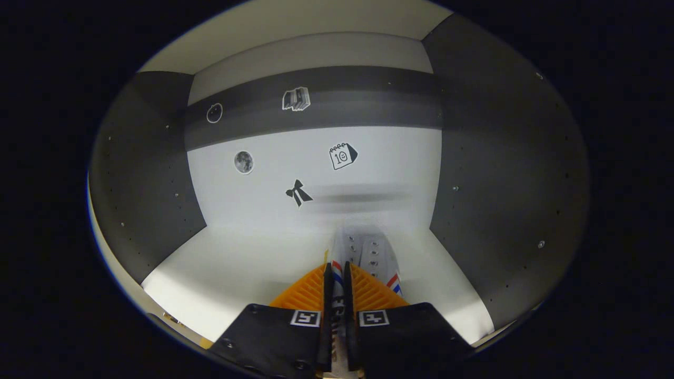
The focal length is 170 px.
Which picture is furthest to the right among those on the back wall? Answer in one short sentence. It is a picture of a calendar page showing the number 10.
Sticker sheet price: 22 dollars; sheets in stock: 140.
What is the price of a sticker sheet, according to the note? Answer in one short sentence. A sticker sheet costs 22 dollars.
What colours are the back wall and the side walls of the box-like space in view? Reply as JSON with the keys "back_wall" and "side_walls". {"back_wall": "white with a dark grey band", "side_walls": "dark grey"}
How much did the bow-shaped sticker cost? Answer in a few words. Can't tell from the photo.
Which object has the greater depth, the spot at pixel (301, 315) or the spot at pixel (268, 151)? the spot at pixel (268, 151)
